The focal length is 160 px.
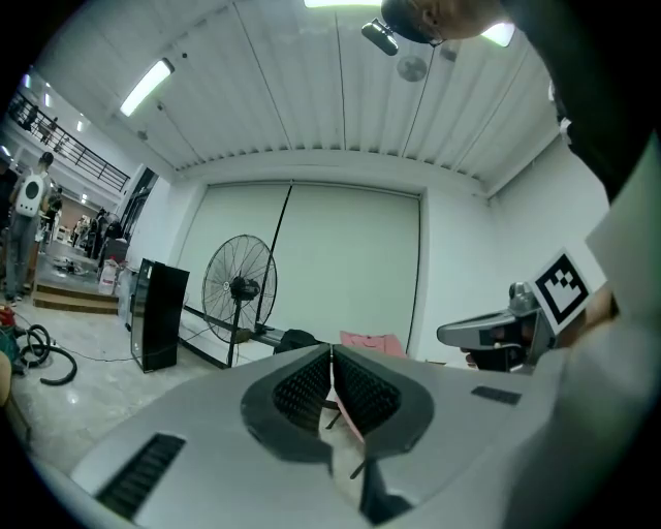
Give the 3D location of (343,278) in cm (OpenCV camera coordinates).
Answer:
(15.2, 15.2, 175.3)

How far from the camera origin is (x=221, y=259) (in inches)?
40.48

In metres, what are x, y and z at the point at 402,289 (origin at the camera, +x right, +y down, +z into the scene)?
(0.814, 0.280, 1.654)

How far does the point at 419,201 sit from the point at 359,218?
2.878 ft

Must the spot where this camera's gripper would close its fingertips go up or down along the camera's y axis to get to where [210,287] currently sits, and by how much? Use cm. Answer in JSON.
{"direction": "down", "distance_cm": 11.8}

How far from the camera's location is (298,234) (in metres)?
1.93

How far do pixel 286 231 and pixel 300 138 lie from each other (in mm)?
1279

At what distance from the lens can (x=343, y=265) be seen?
178.6 cm

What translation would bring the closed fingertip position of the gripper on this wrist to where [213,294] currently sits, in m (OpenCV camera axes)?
(-0.887, 0.173, 0.896)

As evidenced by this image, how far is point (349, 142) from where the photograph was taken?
1.67m

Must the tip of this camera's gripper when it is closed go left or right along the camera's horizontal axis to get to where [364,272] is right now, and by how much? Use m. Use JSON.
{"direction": "right", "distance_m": 0.378}

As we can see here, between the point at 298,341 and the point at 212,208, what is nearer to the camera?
the point at 298,341

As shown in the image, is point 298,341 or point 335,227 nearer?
point 298,341

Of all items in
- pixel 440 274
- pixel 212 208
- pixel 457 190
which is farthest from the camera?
pixel 212 208

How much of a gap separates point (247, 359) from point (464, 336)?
6.371 feet

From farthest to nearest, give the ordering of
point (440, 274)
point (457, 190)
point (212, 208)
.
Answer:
point (212, 208) → point (457, 190) → point (440, 274)

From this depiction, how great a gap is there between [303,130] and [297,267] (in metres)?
1.73

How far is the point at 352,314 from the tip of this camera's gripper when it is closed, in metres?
1.64

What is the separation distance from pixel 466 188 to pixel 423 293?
1577 mm

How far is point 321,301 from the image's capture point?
5.664 feet

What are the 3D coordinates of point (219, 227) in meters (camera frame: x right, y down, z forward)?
(-1.735, -0.586, 2.119)

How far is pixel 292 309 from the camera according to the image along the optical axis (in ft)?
5.72

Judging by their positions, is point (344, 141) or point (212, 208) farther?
point (212, 208)

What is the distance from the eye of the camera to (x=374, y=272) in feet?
5.67

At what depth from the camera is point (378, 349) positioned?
130.2cm

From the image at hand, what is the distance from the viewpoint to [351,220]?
1890 millimetres

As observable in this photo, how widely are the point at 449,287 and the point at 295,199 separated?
218.6 cm
